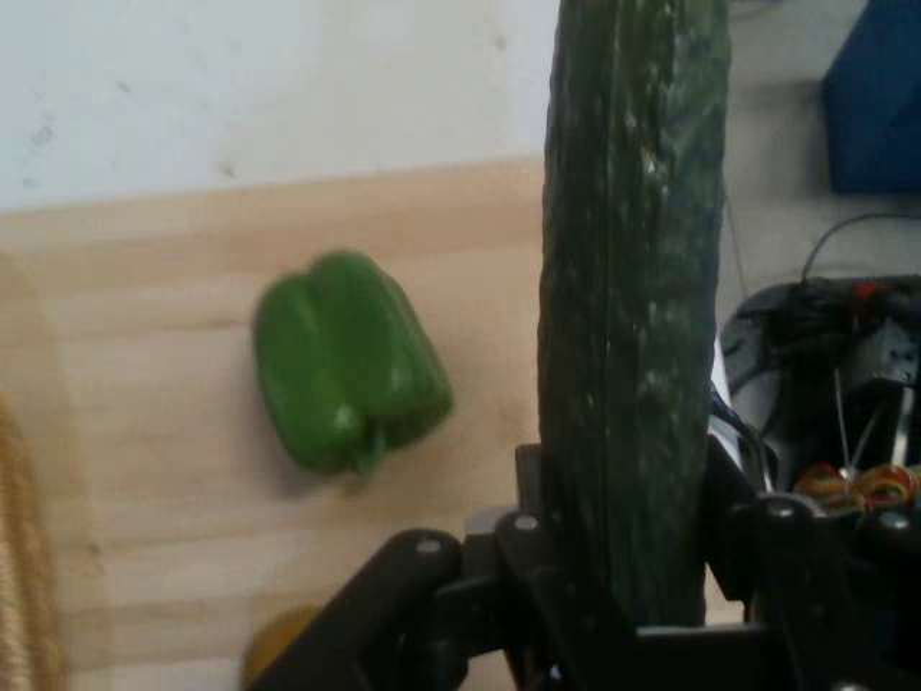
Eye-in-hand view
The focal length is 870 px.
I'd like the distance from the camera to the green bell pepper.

0.325m.

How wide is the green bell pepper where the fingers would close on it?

0.066m.

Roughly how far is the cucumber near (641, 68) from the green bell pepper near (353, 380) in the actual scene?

0.202m.

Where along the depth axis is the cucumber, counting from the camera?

0.145m.

